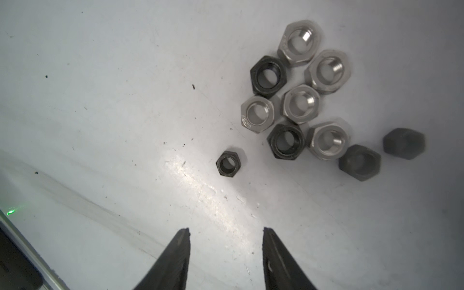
How far is it from the fingertips to the shiny hexagonal nut located at <302, 36>? In mm, please. -> 134 millimetres.
How far are the gripper fingertips from the black nut located at <405, 141>? In mm, please. -> 129 millimetres.
